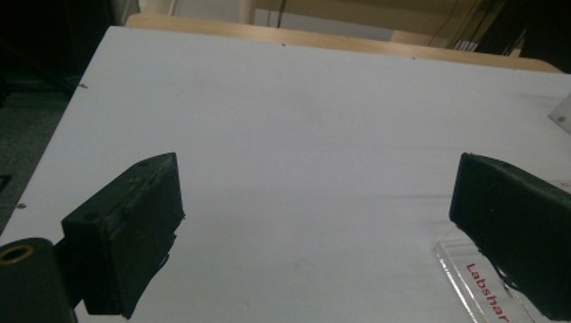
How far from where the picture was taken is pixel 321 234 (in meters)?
0.19

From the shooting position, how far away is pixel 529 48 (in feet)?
4.30

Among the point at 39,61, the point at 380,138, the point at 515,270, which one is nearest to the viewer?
the point at 515,270

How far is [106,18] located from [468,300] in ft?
4.60

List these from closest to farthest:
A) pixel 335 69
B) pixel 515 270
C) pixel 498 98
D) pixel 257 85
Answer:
pixel 515 270
pixel 257 85
pixel 335 69
pixel 498 98

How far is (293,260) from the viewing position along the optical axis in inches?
6.92

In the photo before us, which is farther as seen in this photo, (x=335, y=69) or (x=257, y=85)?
(x=335, y=69)

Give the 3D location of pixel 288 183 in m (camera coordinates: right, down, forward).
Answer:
(0.002, 0.016, 0.218)

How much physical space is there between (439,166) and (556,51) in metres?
1.40

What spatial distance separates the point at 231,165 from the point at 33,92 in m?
1.33

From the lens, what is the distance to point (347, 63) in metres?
0.38

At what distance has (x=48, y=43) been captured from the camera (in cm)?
102.0

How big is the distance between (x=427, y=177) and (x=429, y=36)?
1732 millimetres

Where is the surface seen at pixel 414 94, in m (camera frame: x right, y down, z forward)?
(0.157, -0.082, 0.361)

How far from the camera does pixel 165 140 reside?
22.3 centimetres

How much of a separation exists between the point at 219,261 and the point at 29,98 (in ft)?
4.43

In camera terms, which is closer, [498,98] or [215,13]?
[498,98]

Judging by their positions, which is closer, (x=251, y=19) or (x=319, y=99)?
(x=319, y=99)

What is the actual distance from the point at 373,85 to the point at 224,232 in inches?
10.24

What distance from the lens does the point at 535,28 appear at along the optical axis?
4.215ft

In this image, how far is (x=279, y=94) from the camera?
0.983ft

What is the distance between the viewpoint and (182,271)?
0.516 feet

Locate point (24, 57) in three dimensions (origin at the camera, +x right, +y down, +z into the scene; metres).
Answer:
(-0.866, -0.347, 0.979)
